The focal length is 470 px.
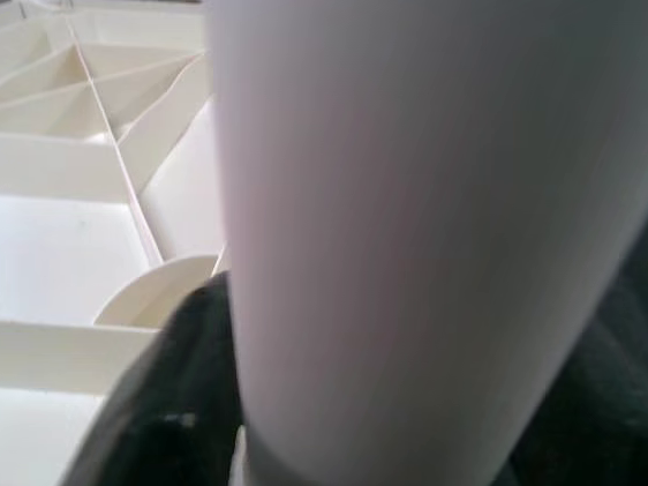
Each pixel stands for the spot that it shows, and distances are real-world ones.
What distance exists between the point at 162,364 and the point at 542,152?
0.05 metres

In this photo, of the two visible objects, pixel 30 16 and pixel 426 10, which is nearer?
pixel 426 10

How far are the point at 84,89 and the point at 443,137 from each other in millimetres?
347

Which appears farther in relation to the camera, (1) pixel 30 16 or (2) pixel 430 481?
(1) pixel 30 16

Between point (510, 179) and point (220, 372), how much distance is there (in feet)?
0.14

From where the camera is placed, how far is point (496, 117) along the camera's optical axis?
0.04 metres

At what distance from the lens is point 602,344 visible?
0.06 meters

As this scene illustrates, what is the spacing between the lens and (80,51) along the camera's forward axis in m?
0.38

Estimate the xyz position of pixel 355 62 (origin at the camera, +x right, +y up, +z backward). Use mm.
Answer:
(3, 17, -44)

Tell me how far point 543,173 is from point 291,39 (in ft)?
0.09

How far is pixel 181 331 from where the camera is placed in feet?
0.21

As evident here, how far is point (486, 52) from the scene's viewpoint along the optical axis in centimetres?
4.1

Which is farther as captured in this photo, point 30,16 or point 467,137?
point 30,16

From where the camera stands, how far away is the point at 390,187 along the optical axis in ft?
0.16

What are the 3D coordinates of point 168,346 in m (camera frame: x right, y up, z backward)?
(-0.020, -0.014, -0.061)

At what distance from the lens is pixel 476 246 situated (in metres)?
0.05

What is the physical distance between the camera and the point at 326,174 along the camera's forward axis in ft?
0.16

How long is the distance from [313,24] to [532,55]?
20 mm

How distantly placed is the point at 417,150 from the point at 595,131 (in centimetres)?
1.7

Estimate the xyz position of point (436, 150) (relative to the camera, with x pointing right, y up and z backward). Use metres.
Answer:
(0.011, 0.009, -0.046)

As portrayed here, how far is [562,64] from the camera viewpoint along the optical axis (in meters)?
0.04
